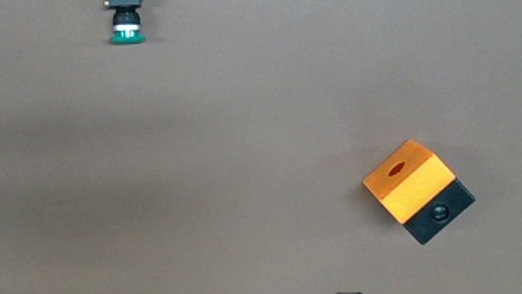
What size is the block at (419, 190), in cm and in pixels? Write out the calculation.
Actual size ≈ 9.0 cm
Edges: (389, 157), (449, 223)
Apparent size = √((449 - 389)² + (223 - 157)²) = 89 px
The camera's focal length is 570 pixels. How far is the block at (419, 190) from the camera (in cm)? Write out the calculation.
Depth = focal length · actual size / apparent size = 570 · 9.0 / 89 = 57.6 cm
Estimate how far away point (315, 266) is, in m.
0.658
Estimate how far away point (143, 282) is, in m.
0.664
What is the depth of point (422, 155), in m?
0.579
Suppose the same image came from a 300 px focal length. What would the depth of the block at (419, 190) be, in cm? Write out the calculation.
Depth = focal length · actual size / apparent size = 300 · 9.0 / 89 = 30.3 cm
